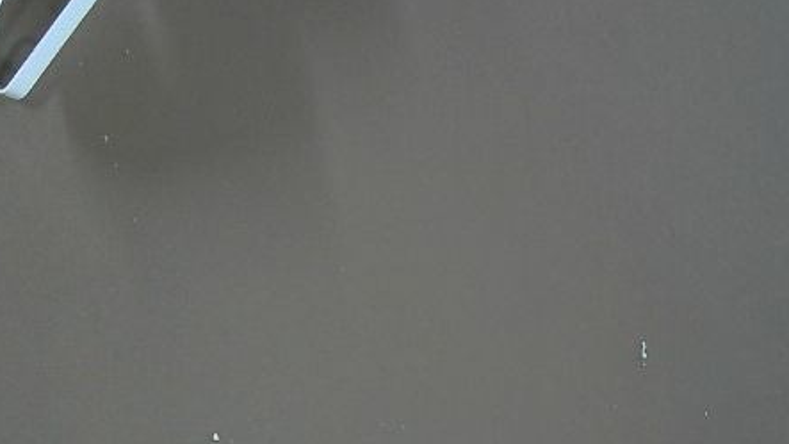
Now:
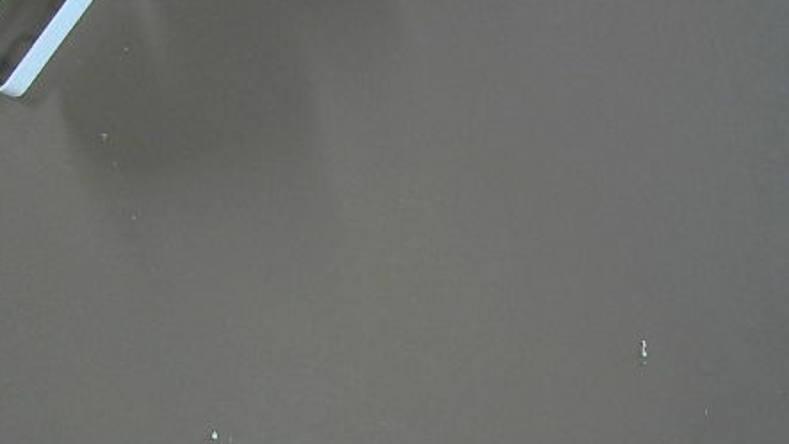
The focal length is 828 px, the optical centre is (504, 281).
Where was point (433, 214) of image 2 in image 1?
[434, 216]
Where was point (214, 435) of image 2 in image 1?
[215, 437]
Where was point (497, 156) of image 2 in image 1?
[498, 158]
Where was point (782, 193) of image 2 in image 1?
[782, 195]
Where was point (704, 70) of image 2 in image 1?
[704, 72]
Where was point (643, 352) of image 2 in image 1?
[643, 353]
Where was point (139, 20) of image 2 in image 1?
[141, 23]
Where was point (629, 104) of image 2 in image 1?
[629, 106]
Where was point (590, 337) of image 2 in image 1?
[590, 339]
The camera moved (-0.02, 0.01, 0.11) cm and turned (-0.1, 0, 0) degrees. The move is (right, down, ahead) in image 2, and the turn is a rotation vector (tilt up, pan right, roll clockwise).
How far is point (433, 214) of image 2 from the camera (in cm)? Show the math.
Same point in image 1: (434, 216)
Lens distortion: small
Corrected for the turn = (434, 216) rotated by (0.1, 0, 0) degrees = (434, 215)
Shift in x = 434 - 433 = 1 px, too small to triangulate
Estimated depth ~ 39.3 cm
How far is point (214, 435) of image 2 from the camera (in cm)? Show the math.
Same point in image 1: (215, 437)
Lens distortion: small
Corrected for the turn = (215, 437) rotated by (0.1, 0, 0) degrees = (215, 436)
Shift in x = 215 - 214 = 1 px, too small to triangulate
Estimated depth ~ 39.6 cm
